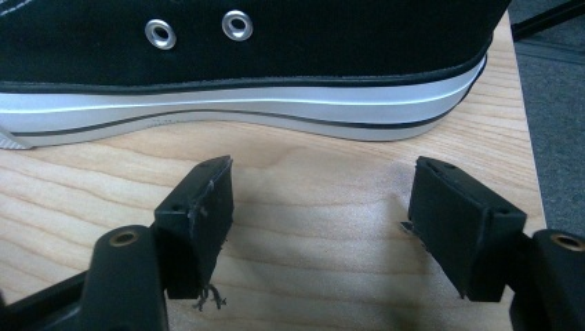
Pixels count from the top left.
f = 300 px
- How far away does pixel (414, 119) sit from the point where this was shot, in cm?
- 10.4 cm
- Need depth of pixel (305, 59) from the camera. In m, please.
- 0.091 m
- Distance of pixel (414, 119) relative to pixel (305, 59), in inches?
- 1.7 in
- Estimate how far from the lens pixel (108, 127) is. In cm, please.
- 11.8 cm
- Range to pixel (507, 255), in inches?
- 2.5 in
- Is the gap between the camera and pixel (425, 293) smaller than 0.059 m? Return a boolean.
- false
